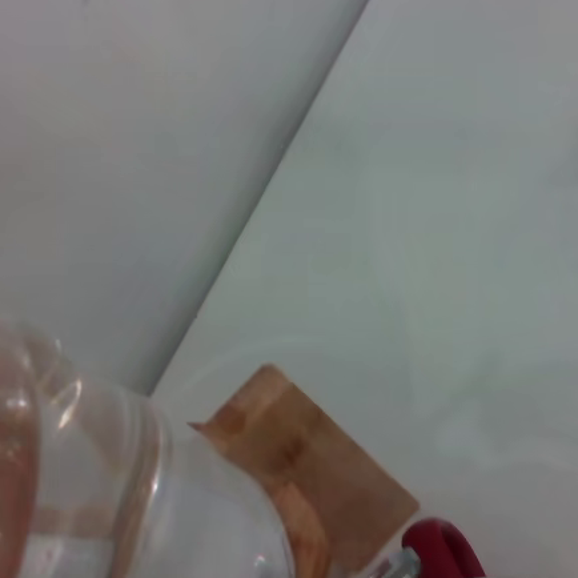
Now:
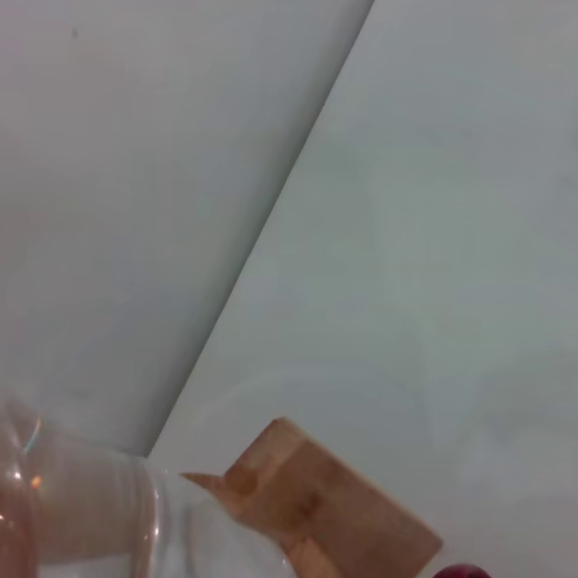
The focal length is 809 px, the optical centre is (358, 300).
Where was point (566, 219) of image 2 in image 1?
[552, 209]
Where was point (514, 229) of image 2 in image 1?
[503, 218]
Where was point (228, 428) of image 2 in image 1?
[221, 396]
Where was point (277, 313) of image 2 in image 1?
[273, 290]
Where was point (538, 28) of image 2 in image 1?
[536, 31]
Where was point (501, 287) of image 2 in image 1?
[487, 271]
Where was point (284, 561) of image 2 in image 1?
[267, 499]
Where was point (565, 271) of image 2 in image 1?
[548, 258]
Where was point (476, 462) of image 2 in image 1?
[454, 433]
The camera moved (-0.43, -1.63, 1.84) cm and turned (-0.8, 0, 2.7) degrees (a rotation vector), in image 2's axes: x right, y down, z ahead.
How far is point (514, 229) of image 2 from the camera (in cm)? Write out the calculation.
In image 1: (503, 218)
Lens distortion: small
With the camera's turn undone = (503, 218) rotated by (0.8, 0, -2.7) degrees = (499, 200)
Shift in y = 200 - 229 = -29 px
Pixels from centre = 200 - 300 = -100 px
Depth = (focal length * move down - pixels from centre * move ahead) / shift = (809 * (-1.63) - (-100) * 1.84) / (-29) = (-1318.67 - (-184)) / (-29) = -1134.67 / (-29) = 39.1 cm
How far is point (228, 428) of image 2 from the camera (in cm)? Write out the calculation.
In image 1: (221, 396)
Lens distortion: small
With the camera's turn undone = (221, 396) rotated by (0.8, 0, -2.7) degrees = (226, 391)
Shift in y = 391 - 428 = -37 px
Pixels from centre = 391 - 300 = 91 px
Depth = (focal length * move down - pixels from centre * move ahead) / shift = (809 * (-1.63) - 91 * 1.84) / (-37) = (-1318.67 - 167.44) / (-37) = -1486.11 / (-37) = 40.2 cm
